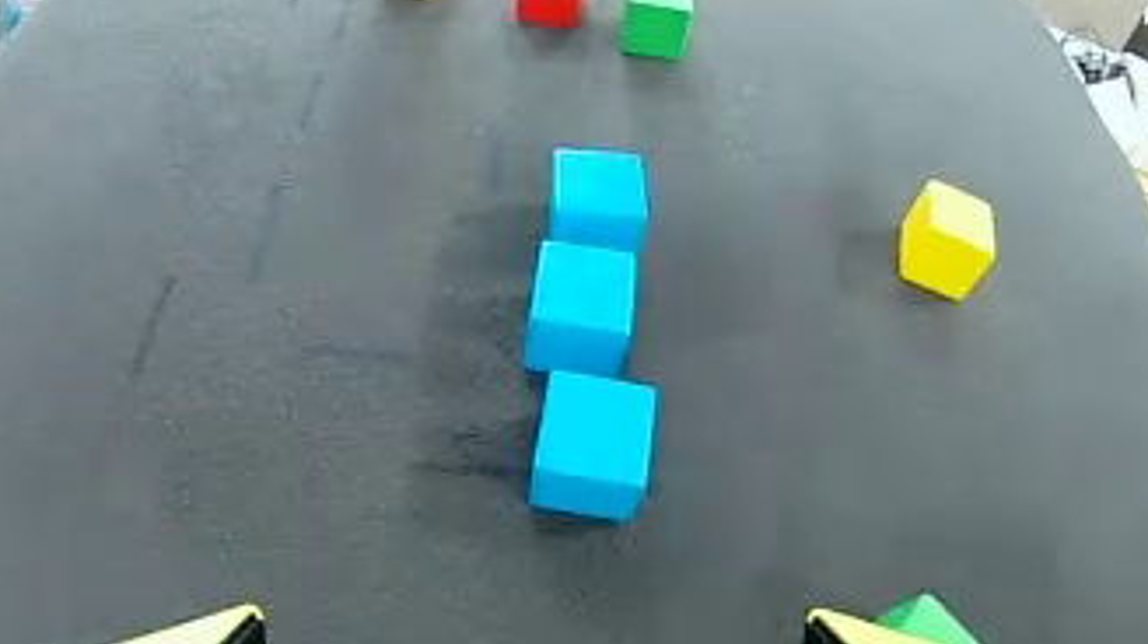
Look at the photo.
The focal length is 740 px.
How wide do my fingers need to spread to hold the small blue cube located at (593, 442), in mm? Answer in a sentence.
Side to side, the width of the small blue cube located at (593, 442) is about 30 mm.
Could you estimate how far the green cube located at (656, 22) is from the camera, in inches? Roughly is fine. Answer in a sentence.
The green cube located at (656, 22) appears at a camera distance of 12 in.
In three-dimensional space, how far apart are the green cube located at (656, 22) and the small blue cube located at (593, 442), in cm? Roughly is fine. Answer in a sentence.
The Euclidean distance from the green cube located at (656, 22) to the small blue cube located at (593, 442) measures 22 cm.
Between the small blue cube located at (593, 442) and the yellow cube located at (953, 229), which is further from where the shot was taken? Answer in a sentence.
Depth comparison of the yellow cube located at (953, 229) and the small blue cube located at (593, 442): the farther is the yellow cube.
